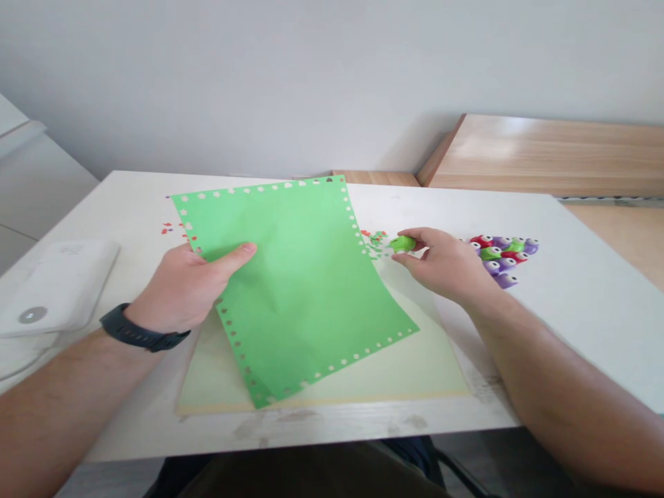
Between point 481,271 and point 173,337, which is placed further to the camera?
point 481,271

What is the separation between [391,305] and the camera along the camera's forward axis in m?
0.299

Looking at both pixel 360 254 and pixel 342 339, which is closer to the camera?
pixel 342 339

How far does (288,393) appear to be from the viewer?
221 mm

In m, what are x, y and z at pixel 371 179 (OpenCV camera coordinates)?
(0.175, -0.416, 0.971)

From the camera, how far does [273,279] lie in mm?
259

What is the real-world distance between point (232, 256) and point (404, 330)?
0.791 ft

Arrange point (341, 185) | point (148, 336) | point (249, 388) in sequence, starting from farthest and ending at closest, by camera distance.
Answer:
point (341, 185) > point (249, 388) > point (148, 336)

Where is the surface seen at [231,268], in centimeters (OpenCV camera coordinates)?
(-10.0, 2.6, 21.1)

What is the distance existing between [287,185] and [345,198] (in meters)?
0.084

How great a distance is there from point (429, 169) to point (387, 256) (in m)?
0.813

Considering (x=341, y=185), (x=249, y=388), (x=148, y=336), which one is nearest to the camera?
(x=148, y=336)

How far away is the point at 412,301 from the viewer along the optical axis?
31.1cm

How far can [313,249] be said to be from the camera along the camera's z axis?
0.915ft

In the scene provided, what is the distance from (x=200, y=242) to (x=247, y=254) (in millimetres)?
48

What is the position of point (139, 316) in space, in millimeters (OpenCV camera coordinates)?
(-150, 70, 164)

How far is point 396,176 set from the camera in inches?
40.48

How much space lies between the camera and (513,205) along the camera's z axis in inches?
19.42

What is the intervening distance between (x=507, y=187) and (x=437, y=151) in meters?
0.415

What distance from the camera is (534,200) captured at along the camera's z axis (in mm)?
500

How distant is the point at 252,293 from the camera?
249 mm

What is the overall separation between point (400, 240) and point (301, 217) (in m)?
0.151
